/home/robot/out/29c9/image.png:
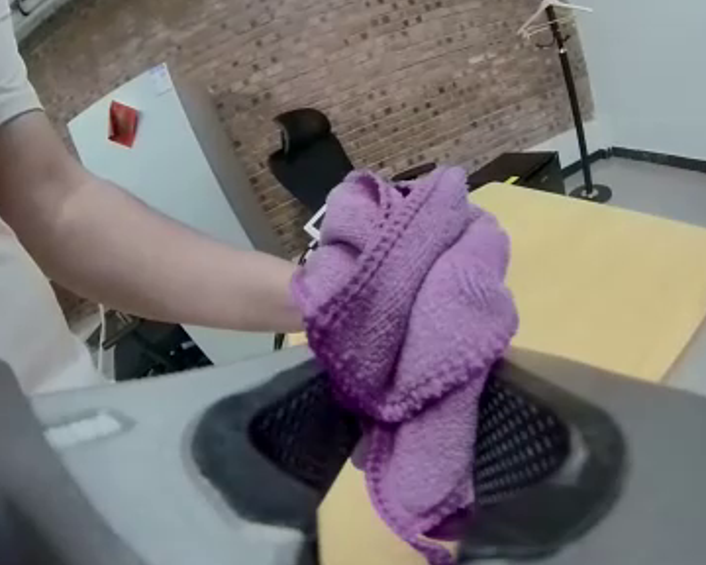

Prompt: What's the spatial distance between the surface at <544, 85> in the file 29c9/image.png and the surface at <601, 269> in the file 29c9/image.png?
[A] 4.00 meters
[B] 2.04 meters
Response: B

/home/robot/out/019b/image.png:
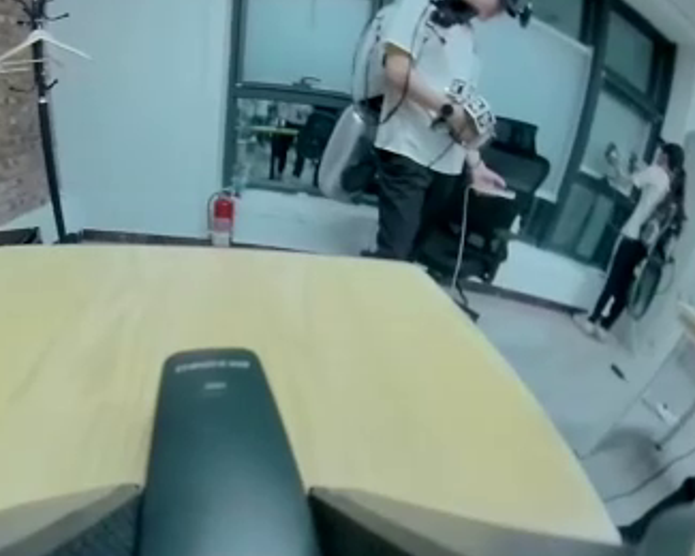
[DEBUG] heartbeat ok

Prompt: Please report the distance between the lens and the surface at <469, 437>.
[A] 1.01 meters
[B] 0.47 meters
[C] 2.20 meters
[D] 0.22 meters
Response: D

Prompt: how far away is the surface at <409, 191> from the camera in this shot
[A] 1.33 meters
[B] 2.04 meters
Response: A

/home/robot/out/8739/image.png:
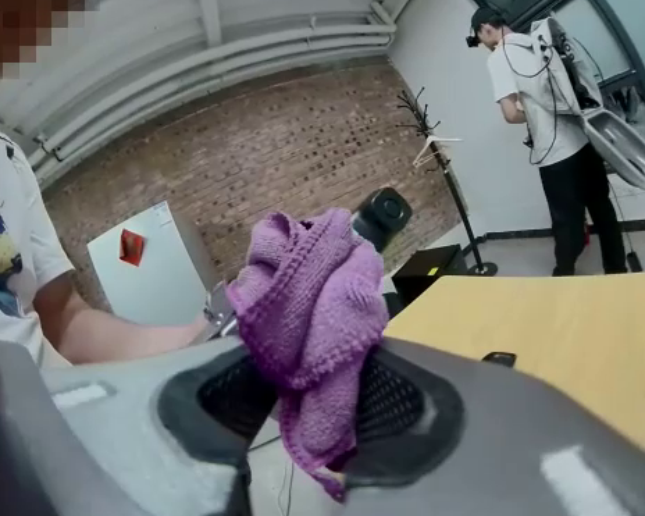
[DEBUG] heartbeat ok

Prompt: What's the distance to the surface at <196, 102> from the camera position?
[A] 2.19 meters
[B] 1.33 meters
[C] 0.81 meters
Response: B

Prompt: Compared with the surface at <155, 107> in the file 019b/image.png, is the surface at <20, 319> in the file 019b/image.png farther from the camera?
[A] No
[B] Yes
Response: A

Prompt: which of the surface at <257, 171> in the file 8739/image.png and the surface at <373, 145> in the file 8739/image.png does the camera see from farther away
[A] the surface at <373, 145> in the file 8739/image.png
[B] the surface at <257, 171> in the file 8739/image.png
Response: A

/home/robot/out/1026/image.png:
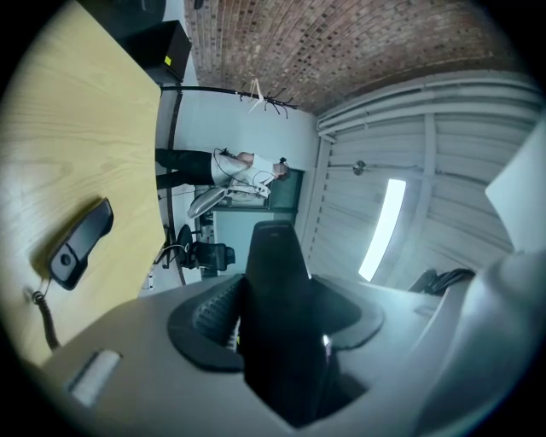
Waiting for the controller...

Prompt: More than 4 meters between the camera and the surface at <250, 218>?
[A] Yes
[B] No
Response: B

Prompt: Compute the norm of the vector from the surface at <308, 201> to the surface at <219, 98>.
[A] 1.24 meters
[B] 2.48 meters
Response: B

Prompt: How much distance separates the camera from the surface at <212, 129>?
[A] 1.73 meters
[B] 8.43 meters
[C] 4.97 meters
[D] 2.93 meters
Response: A

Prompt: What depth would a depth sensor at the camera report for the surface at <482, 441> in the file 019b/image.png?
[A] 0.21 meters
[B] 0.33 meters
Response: A

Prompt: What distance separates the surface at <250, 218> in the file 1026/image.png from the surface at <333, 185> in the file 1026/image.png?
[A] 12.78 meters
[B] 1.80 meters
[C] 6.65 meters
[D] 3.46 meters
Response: B

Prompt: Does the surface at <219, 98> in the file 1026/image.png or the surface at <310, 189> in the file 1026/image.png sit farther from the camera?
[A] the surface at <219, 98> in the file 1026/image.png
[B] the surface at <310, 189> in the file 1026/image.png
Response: B

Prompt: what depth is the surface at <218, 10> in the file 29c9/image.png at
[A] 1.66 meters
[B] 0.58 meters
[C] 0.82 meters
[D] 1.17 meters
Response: D

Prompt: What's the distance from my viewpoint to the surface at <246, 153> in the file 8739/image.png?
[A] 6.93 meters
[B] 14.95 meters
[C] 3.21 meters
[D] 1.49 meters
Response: D

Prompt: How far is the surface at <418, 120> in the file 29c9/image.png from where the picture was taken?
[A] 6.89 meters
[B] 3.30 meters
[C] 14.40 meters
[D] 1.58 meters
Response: D

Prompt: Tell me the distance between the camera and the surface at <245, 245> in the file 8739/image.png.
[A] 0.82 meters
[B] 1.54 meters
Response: B

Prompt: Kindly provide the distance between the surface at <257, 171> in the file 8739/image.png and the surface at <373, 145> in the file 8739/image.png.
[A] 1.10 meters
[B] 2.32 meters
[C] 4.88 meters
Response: A

